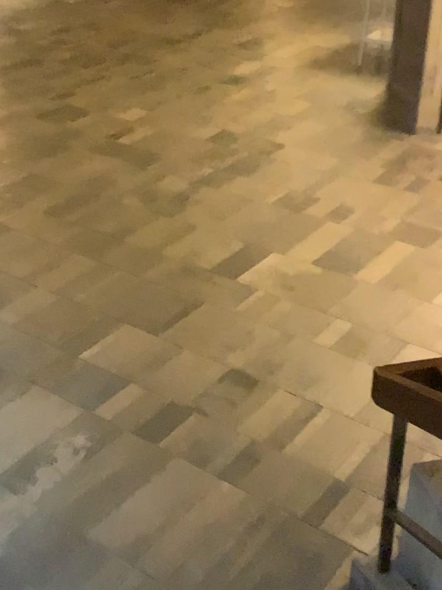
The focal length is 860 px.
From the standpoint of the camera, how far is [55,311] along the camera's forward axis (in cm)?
497

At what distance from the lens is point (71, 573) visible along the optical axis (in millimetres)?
3285

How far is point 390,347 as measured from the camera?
4625 mm

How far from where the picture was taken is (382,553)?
3008 millimetres

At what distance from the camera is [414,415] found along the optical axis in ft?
8.18

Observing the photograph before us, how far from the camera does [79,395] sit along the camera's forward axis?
427cm

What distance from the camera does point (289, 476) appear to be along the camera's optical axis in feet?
12.4

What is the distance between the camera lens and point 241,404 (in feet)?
13.9

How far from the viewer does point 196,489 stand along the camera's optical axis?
3.73 metres

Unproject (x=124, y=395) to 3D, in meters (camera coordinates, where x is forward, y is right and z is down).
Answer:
(4.27, -0.49, 0.51)
